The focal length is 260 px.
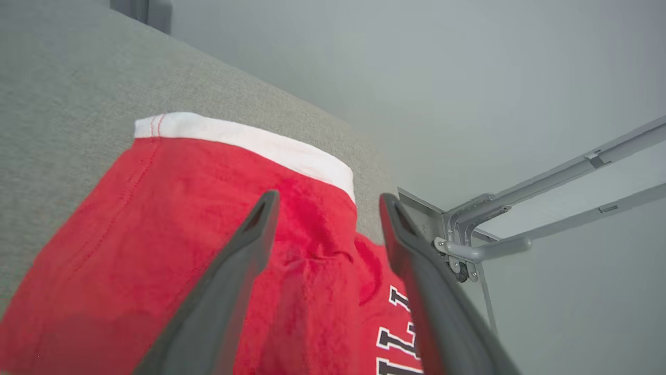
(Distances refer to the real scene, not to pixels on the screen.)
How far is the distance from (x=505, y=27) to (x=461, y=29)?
0.079 meters

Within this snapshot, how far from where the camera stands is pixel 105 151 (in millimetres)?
160

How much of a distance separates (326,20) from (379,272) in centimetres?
45.7

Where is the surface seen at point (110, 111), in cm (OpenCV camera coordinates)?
(-15.6, -5.1, 17.4)

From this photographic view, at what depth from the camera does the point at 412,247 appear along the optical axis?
0.257 ft

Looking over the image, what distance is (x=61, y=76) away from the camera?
166 millimetres

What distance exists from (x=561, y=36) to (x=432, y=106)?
0.847 feet

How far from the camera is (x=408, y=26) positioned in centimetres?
46.7

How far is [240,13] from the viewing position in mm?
462

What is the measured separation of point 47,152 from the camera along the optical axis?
141 millimetres

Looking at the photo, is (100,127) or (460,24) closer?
(100,127)

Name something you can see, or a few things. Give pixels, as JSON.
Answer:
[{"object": "garment", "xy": [156, 229]}]

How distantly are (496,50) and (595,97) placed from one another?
0.271m

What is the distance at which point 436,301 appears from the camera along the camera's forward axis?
2.51 inches

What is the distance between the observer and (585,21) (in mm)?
429

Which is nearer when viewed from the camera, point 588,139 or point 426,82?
point 426,82

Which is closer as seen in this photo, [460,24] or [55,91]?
[55,91]

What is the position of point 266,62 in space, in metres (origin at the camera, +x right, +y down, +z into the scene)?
(-0.139, -0.257, 0.535)
